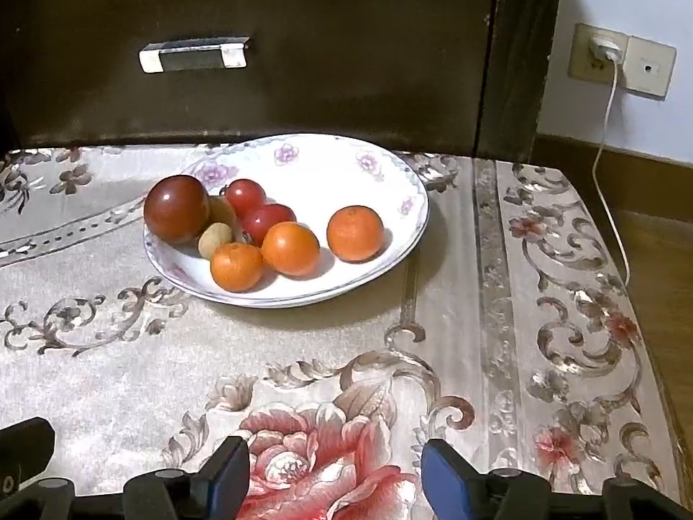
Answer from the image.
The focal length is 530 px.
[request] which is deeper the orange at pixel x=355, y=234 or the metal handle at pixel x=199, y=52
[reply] Between the orange at pixel x=355, y=234 and the metal handle at pixel x=199, y=52, the greater distance from the camera belongs to the metal handle.
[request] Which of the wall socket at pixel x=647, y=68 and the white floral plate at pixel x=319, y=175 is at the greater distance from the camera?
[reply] Comparing the white floral plate at pixel x=319, y=175 and the wall socket at pixel x=647, y=68, the more distant object is the wall socket.
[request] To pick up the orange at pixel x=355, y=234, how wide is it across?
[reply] To fit around the orange at pixel x=355, y=234, the fingers should spread 3.4 centimetres.
